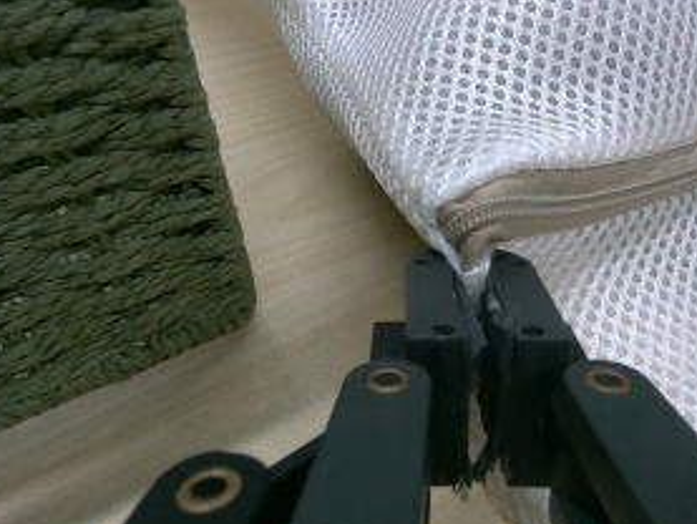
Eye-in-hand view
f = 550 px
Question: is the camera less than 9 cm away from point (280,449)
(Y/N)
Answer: N

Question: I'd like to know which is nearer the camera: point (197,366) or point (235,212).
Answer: Point (235,212)

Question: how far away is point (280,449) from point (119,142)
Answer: Roughly 8.5 cm

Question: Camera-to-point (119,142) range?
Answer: Roughly 11.6 cm

